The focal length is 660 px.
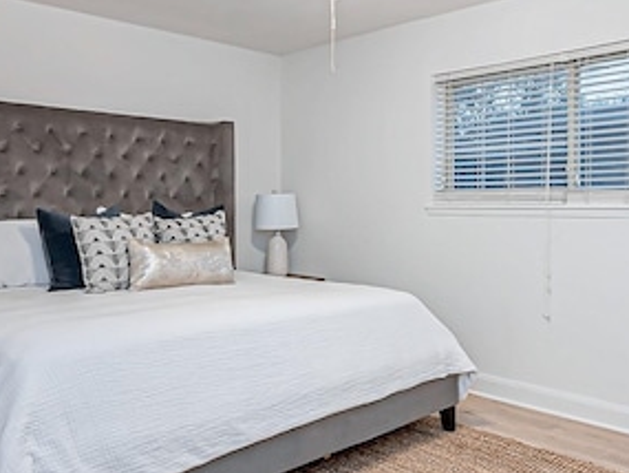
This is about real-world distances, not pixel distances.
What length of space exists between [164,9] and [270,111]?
1.31 meters

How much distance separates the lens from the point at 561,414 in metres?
3.42

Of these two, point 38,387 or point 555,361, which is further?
point 555,361

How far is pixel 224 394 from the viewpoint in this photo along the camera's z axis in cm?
233

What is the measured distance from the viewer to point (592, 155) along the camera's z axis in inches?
130

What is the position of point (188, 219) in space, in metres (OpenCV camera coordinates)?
(-0.68, -0.10, 3.80)

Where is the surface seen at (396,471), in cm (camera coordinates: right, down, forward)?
(36, 98, 278)

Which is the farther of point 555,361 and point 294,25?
point 294,25

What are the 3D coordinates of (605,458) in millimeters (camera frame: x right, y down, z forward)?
(1311, 990, 2843)

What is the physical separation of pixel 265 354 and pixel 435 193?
200 cm

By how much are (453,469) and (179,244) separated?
5.60 feet

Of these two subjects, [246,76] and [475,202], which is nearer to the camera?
[475,202]

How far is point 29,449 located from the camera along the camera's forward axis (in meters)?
1.92

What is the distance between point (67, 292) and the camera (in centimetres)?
332

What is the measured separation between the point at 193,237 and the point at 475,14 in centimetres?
209

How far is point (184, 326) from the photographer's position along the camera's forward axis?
2363mm

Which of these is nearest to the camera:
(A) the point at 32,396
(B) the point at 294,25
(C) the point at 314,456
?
(A) the point at 32,396

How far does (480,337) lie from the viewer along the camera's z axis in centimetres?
385

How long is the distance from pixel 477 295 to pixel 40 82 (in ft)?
9.46

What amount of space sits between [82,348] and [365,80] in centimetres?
297

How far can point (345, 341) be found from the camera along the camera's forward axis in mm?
2726

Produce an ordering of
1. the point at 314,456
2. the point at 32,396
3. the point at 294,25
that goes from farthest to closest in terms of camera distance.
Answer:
1. the point at 294,25
2. the point at 314,456
3. the point at 32,396

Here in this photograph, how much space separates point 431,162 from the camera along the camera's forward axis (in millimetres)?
4074
